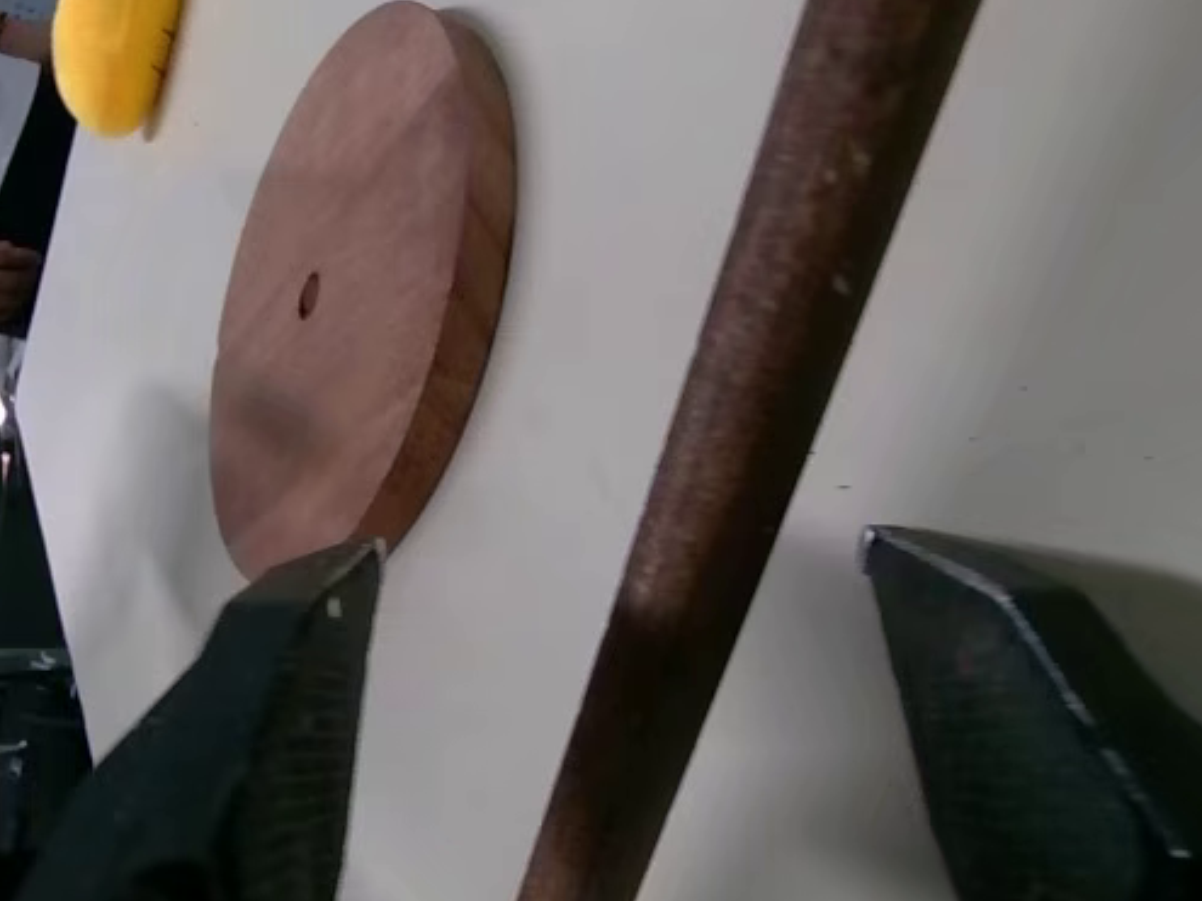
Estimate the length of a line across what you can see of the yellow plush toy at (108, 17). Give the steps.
Real span ≈ 5.2 cm
Edges: (59, 7), (173, 32)
Apparent span = √((173 − 59)² + (32 − 7)²) = 117 px
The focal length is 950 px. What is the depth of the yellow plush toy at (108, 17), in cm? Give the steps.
Distance from the camera = focal length × real span / apparent span = 950 × 5.2 / 117 = 42.2 cm
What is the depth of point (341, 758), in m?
0.09
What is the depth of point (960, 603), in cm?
8.1
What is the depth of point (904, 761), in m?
0.10
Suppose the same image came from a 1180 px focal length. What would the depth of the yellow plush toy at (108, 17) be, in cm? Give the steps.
Distance from the camera = focal length × real span / apparent span = 1180 × 5.2 / 117 = 52.4 cm
